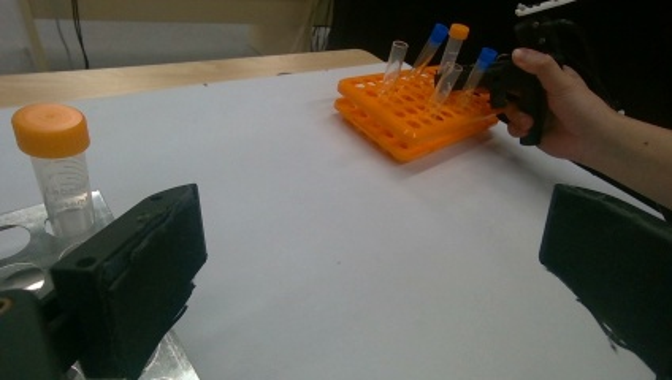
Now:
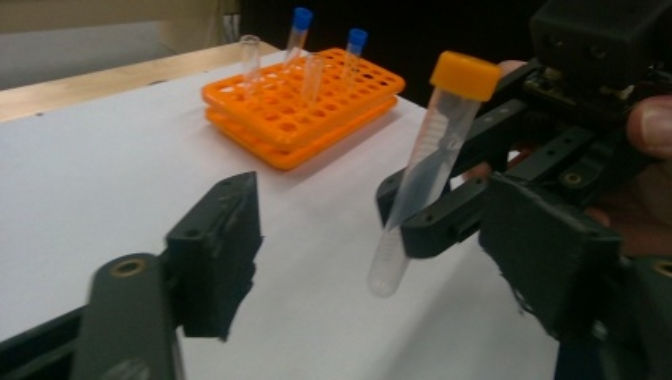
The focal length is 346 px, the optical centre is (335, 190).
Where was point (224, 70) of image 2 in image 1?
[341, 71]
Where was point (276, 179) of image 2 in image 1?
[393, 169]
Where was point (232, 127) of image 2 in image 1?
[358, 118]
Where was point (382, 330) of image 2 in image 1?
[492, 309]
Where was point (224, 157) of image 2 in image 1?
[347, 143]
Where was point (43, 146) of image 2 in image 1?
[209, 109]
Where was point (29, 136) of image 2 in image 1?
[199, 101]
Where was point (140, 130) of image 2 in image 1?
[279, 109]
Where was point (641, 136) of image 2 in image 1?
out of view
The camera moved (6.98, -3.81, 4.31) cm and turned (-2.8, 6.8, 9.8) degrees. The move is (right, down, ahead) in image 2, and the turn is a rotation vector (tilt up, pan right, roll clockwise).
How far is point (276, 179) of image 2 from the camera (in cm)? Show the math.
In image 1: (393, 169)
Lens distortion: small
Without the rotation = (393, 169) rotated by (2.8, -6.8, -9.8) degrees = (346, 146)
Shift in x = 346 − 276 = 70 px
Pixels from centre = 346 − 335 = 11 px
Depth = (focal length × move right − pixels from centre × move ahead) / shift = (346 × 6.98 − 11 × 4.31) / 70 = (2415.08 − 47.41) / 70 = 2367.67 / 70 = 33.8 cm
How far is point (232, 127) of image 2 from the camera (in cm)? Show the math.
In image 1: (358, 118)
Lens distortion: small
Without the rotation = (358, 118) rotated by (2.8, -6.8, -9.8) degrees = (303, 101)
Shift in x = 303 − 232 = 71 px
Pixels from centre = 303 − 335 = -32 px
Depth = (focal length × move right − pixels from centre × move ahead) / shift = (346 × 6.98 − (-32) × 4.31) / 71 = (2415.08 − (-137.92)) / 71 = 2553 / 71 = 36.0 cm
